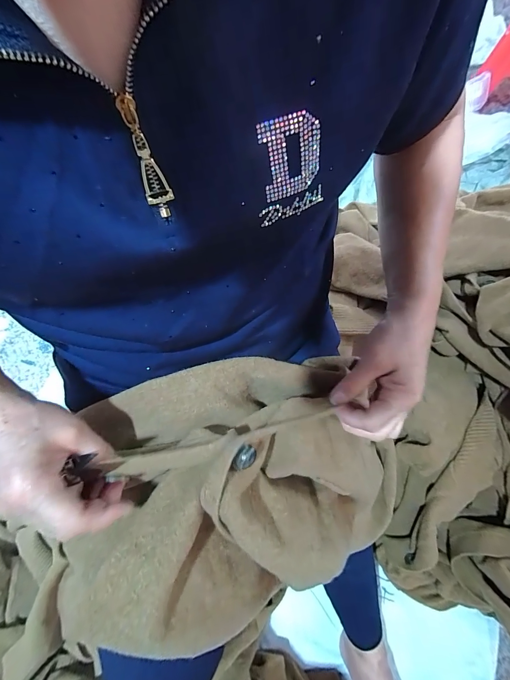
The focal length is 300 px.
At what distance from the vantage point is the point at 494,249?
0.459 metres

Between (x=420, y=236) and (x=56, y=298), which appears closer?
(x=56, y=298)

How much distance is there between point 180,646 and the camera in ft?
0.766

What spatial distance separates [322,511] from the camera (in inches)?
12.72

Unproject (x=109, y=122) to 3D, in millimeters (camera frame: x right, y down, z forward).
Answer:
(-67, -100, 136)

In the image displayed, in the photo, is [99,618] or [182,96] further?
[99,618]

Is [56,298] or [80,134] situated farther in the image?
[56,298]

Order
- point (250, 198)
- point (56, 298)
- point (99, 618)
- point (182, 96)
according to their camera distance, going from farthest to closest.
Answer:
point (99, 618)
point (56, 298)
point (250, 198)
point (182, 96)

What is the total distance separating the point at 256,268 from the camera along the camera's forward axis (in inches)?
8.73

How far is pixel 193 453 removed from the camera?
0.798ft

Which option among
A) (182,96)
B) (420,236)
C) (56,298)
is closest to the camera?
(182,96)

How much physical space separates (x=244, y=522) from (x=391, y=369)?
17.9 cm

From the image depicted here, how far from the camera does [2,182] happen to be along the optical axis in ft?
0.456

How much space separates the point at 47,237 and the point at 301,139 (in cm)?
14.5

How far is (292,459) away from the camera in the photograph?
28.1 centimetres

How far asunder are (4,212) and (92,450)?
182mm

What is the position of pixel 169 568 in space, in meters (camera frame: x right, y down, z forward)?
(-0.064, 0.172, 0.222)

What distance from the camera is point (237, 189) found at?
16.5 centimetres

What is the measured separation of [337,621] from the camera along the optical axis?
2.075ft

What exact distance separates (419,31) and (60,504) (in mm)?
359

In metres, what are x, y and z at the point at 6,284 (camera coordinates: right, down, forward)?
(-0.148, -0.033, 0.177)

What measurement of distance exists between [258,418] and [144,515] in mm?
126

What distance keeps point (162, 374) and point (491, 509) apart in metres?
0.694
